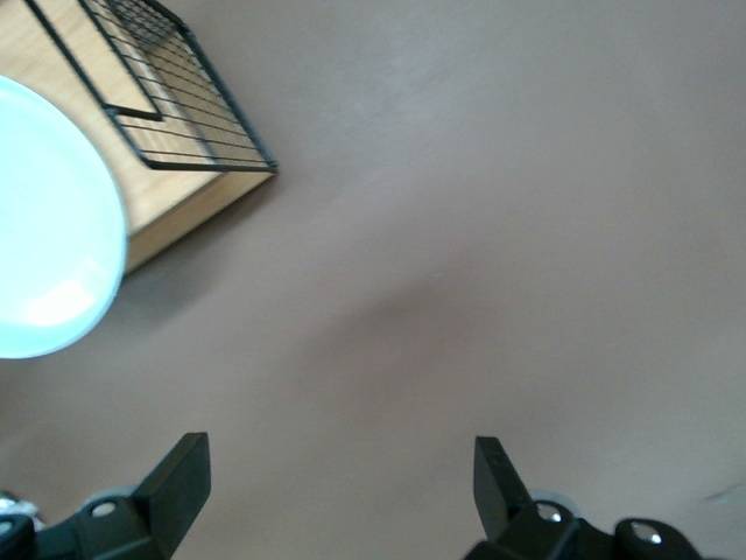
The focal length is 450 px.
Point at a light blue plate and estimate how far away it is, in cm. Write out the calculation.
Position in the image: (63, 230)
Endpoints: (62, 114), (62, 347)
Span in the image = 347 - 114 = 233 px
True span: about 15.2 cm
Depth = focal length * true span / span in the image = 450 * 15.2 / 233 = 29.4 cm
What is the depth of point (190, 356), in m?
0.51
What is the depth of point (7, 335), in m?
0.30
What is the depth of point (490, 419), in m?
0.51
